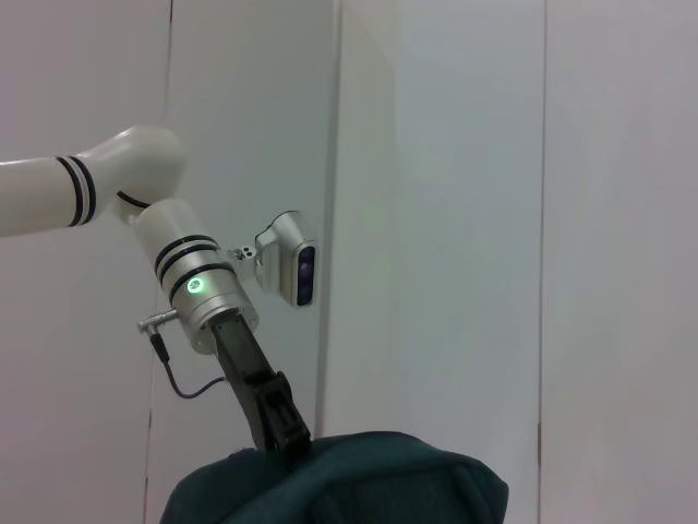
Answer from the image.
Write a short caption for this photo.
Robot arm gripping dark green fabric

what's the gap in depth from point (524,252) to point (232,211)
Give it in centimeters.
69.0 centimetres

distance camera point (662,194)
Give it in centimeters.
60.1 centimetres

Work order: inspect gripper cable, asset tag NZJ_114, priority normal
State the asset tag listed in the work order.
NZJ_114

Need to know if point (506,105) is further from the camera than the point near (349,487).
yes

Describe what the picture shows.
A white robot arm with black bands, a mounted camera and a glowing green light reaches down with its black gripper to a dark green fabric item in front of pale wall panels.

